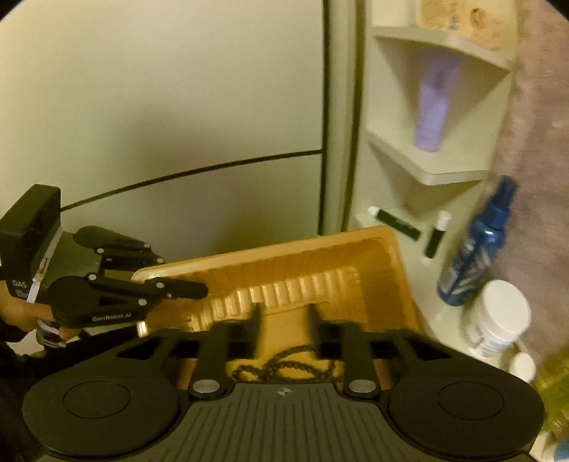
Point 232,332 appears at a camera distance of 87 mm.
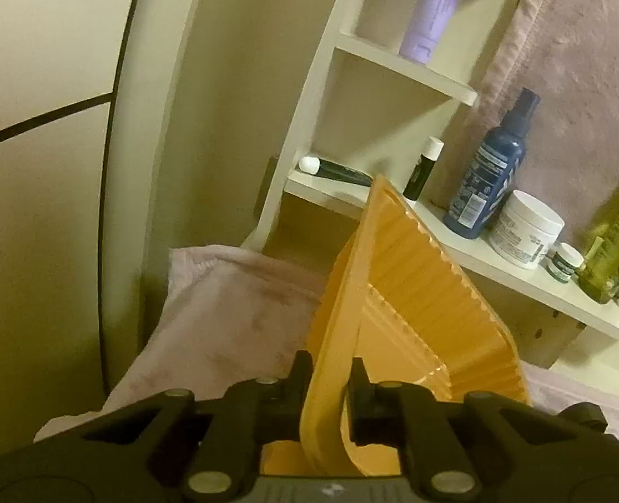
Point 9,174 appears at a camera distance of 285 mm.
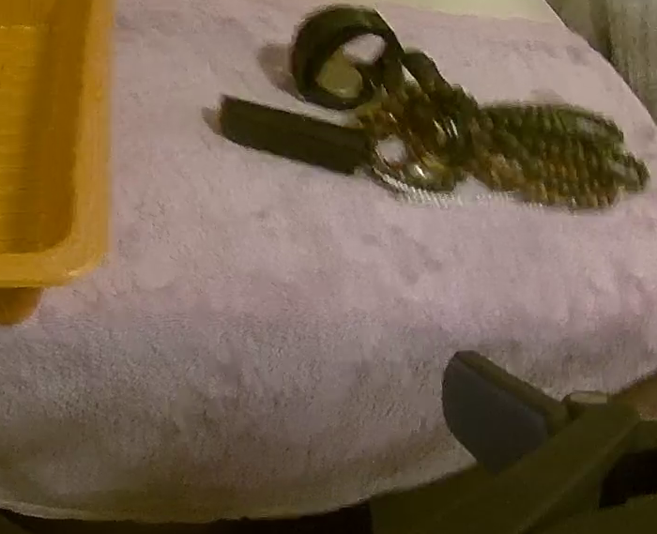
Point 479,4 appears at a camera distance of 531 mm.
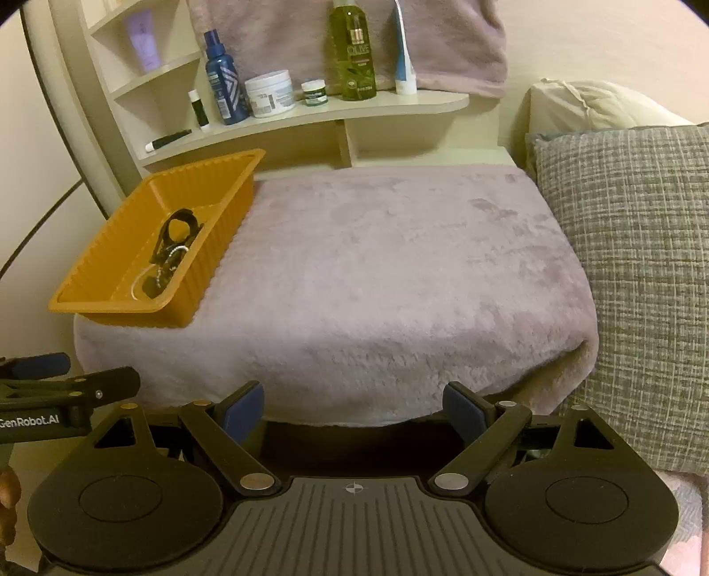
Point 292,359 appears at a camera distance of 286 mm.
